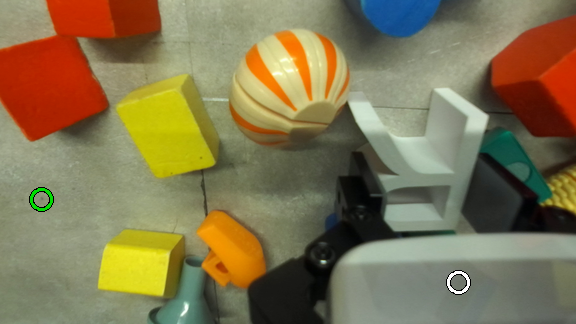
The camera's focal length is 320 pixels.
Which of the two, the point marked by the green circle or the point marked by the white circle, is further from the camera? the point marked by the green circle
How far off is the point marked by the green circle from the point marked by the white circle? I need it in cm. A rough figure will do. 24 centimeters
